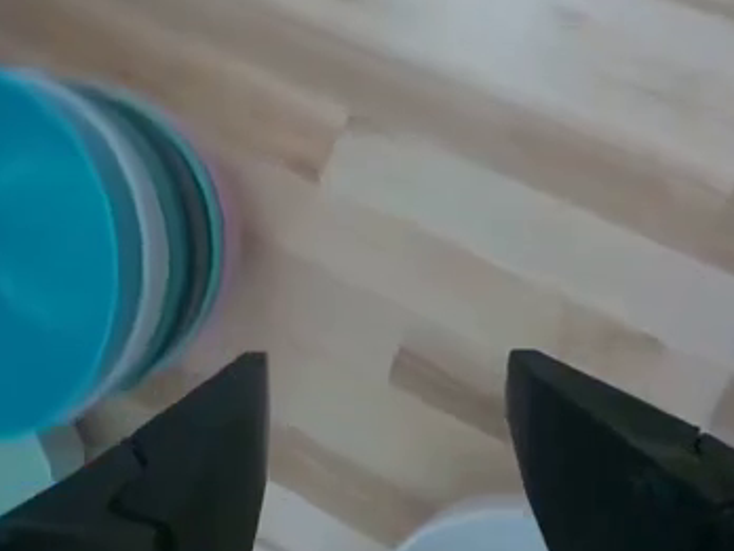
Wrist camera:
Question: distance from camera to the point at <254, 321> in centimetres? Tell me briefly.
Answer: Its depth is about 40.7 cm.

Question: Now find how far the point at <581, 463> is from the point at <313, 226>. Answer in centimetres. Tell me briefly.
Answer: About 31.8 cm, straight-line.

Question: I'd like to know how much farther the point at <353, 117> is than the point at <699, 484> from where the camera is. Answer in centimetres. Tell me briefly.
Answer: Looks like 31.6 cm.

Question: Please verify whether the lens is less than 20 cm from the point at <313, 226>. Write 1 for yes and 0 for no.
Answer: 0

Question: Estimate depth: the point at <517, 89>. Answer in centimetres. Tell me briefly.
Answer: Depth: 36.2 cm.

